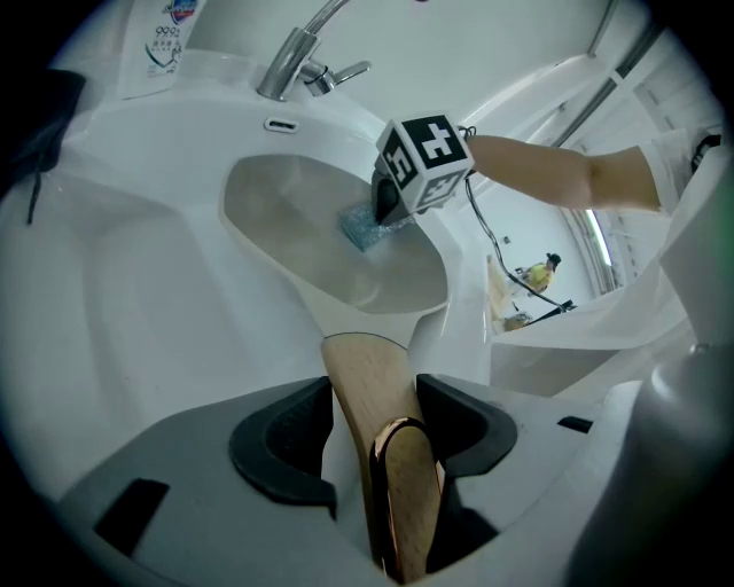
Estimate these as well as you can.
Report the depth value at point (376, 250). Use metres. Round it. Just the number.
0.30
So how far is the pan @ (299, 224) from the scrubber @ (367, 227) (metres)? Round it. Just the number.
0.13
how far away is the scrubber @ (367, 227) from the camera in this shot
Use metres. Round it. Just the number.
0.30
In this image, is the pan @ (299, 224) over 0.091 m away from the camera?
Yep
